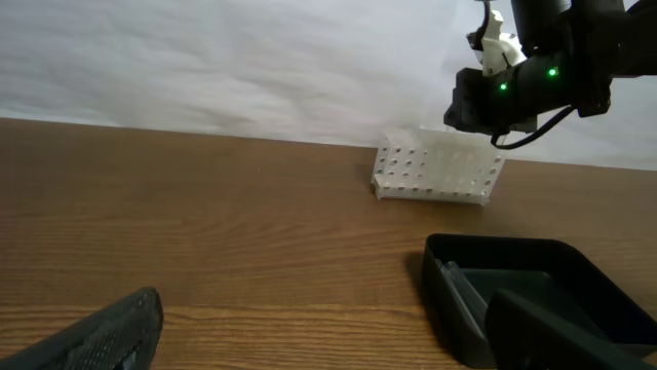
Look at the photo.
Prompt: Is the white perforated plastic rack or the black rectangular plastic tray the nearer one?
Response: Looks like the black rectangular plastic tray.

Prompt: Would the white perforated plastic rack go between two walls 8 centimeters apart?
Response: No.

Prompt: The white perforated plastic rack at pixel (434, 164) and the black rectangular plastic tray at pixel (539, 267): distance, in centimeters? Round it.
Response: About 18 centimeters, straight-line.

Prompt: How long is the white perforated plastic rack in reality, in centimeters? Round it.
Response: Around 19 centimeters, longest side.

